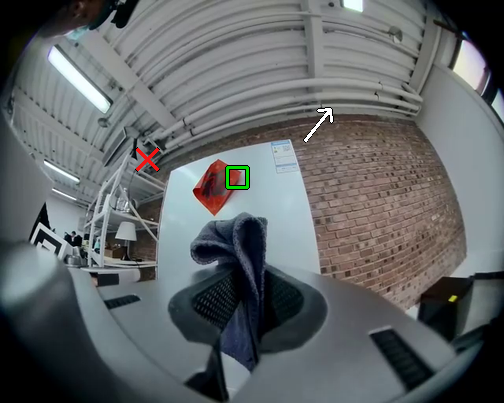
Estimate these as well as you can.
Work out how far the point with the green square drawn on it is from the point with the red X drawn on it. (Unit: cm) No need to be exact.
Looks like 215 cm.
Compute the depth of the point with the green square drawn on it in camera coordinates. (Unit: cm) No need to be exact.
Close to 35 cm.
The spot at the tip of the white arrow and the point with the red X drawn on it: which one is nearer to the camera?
That's the spot at the tip of the white arrow.
